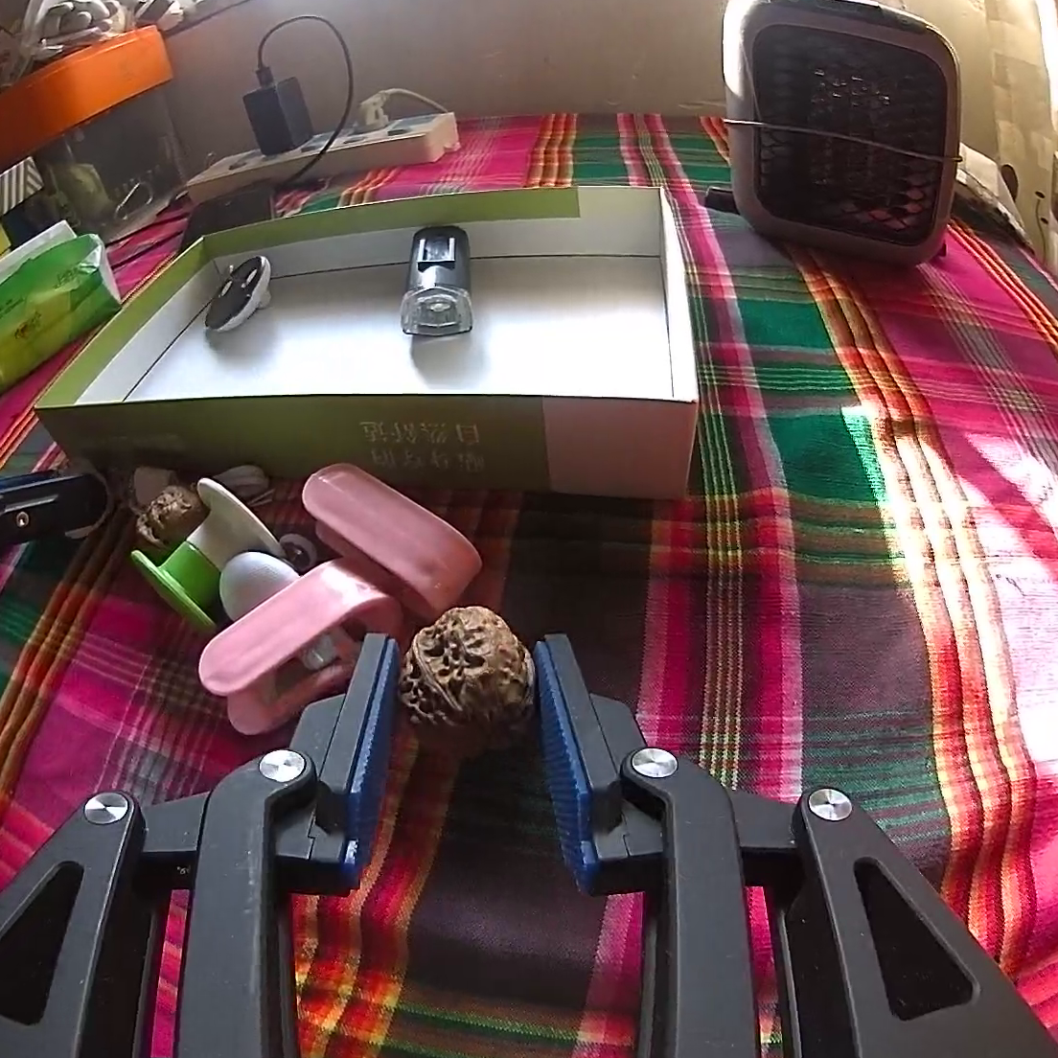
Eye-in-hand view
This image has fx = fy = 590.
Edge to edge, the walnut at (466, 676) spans 26 mm.
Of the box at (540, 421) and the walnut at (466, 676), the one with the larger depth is the box.
